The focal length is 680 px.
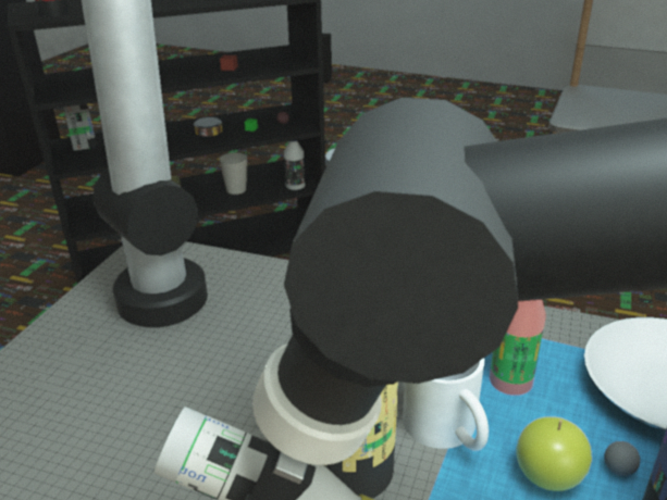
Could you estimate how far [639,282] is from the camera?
0.274 metres

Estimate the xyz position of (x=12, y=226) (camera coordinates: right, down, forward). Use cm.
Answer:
(-118.2, -8.6, 253.3)

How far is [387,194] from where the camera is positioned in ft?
0.818

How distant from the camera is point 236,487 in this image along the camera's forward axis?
426mm

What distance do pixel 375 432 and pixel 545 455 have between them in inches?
5.62

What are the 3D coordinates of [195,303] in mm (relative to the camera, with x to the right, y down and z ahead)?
(-159, 62, 788)

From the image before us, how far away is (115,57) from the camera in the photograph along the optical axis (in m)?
0.640

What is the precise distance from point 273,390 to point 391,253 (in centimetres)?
14.1

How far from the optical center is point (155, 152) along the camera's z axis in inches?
27.55

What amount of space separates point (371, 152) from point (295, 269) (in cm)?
5.9

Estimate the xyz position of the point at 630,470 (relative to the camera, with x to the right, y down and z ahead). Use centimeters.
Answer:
(25.3, 18.8, 57.2)

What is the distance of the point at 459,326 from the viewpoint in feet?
0.902

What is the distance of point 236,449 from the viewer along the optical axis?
43.2 cm

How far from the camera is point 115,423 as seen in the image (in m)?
0.655

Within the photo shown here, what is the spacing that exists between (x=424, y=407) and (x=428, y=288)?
35.7 centimetres

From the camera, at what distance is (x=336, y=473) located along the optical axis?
1.818 ft
